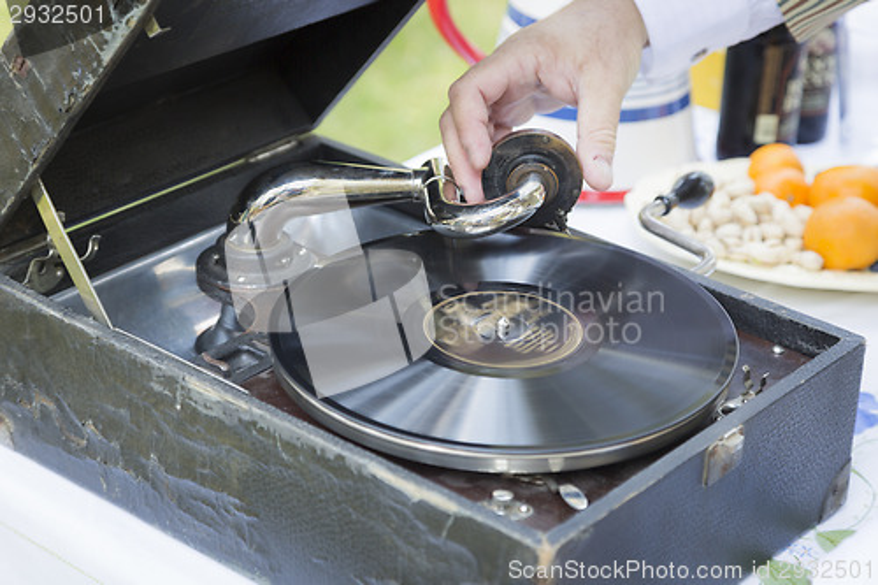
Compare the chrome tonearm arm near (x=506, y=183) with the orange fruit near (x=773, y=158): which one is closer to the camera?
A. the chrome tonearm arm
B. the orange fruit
A.
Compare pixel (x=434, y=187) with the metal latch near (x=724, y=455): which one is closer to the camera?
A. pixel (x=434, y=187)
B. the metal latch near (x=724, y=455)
B.
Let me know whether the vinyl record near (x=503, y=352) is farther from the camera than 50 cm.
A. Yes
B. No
A.
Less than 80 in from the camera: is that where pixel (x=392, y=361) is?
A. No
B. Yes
B.
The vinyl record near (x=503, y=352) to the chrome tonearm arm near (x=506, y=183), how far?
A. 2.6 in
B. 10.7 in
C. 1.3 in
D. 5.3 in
D.
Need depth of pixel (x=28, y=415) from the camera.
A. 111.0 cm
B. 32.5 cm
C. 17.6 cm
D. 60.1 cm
A.
